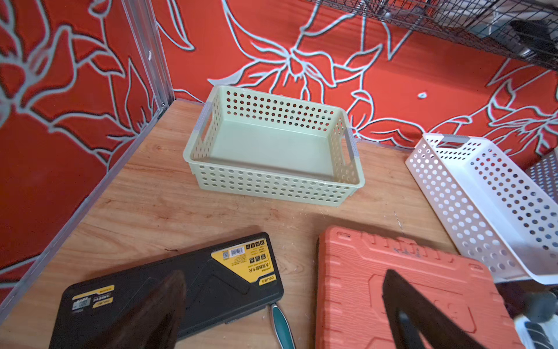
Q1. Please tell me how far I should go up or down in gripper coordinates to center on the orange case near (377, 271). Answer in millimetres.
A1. 152 millimetres down

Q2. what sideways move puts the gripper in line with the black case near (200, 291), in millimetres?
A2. 102 millimetres left

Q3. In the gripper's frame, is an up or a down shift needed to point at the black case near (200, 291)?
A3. down

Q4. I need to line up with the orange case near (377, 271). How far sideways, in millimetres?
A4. 131 millimetres right

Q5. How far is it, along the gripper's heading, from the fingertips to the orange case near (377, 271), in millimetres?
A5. about 118 millimetres

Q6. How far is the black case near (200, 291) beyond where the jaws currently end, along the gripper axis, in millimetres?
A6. about 92 millimetres

